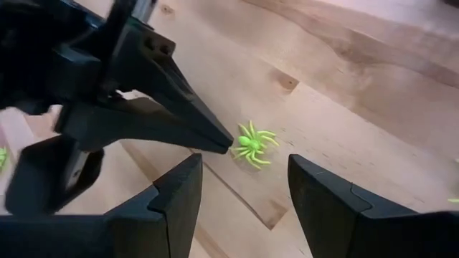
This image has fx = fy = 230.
1. Give the along-axis distance from the fingertip plane to the yellow-green spider near (252, 147). I need it in centimeters. Just the number.
4.8
2. The yellow-green spider near (252, 147) sideways from the fingers: how far, in centimeters? Just the number. Positive means right.
0.6
